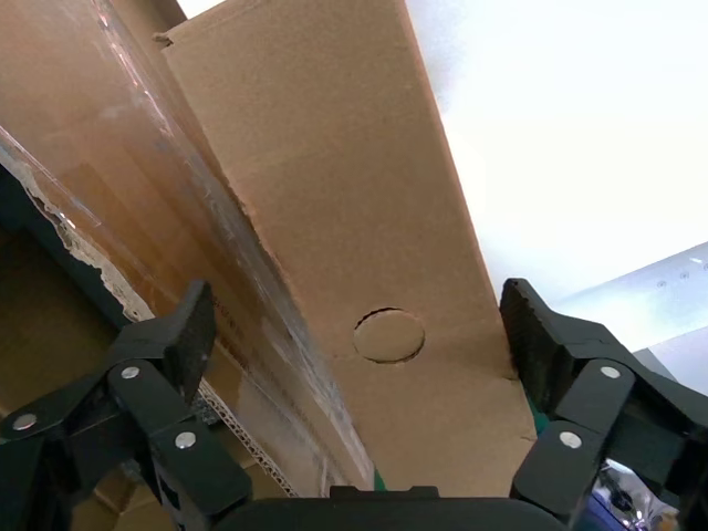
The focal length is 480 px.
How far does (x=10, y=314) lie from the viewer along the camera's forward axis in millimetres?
433

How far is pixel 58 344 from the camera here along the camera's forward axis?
0.46 metres

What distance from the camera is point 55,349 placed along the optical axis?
18.07 inches

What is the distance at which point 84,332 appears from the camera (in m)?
0.48

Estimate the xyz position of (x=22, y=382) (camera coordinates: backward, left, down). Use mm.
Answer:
(-428, 313, 110)

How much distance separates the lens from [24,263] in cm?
45.0

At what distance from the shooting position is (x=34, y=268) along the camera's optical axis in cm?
45.7

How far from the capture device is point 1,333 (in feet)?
1.39

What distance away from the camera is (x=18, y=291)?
0.44 metres

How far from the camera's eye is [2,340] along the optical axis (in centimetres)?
42.2
